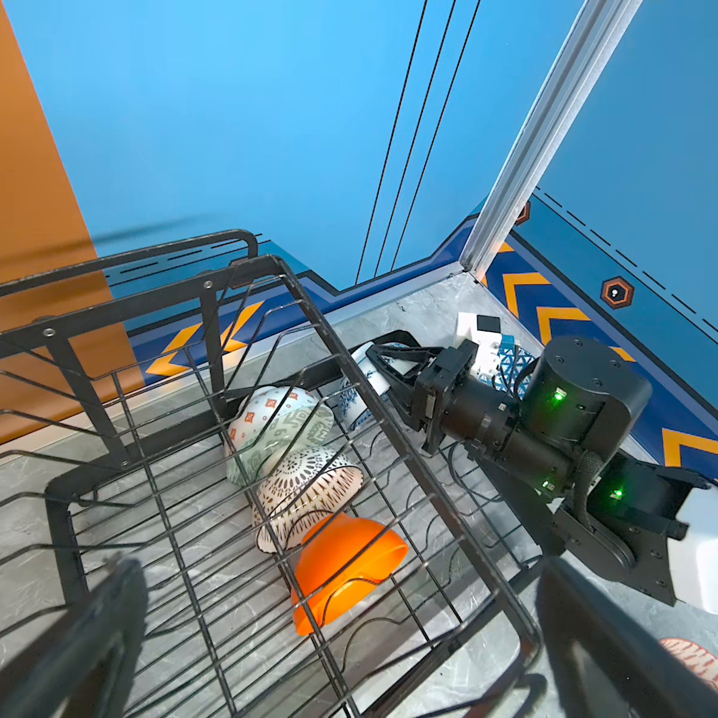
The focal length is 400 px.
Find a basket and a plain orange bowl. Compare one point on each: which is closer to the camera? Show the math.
Basket: at (125, 489), depth ≈ 41.1 cm
Plain orange bowl: at (332, 544), depth ≈ 34.9 cm
Depths: 34.9 < 41.1
Closer: plain orange bowl
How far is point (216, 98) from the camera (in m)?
0.32
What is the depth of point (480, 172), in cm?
60.7
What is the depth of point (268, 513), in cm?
35.6
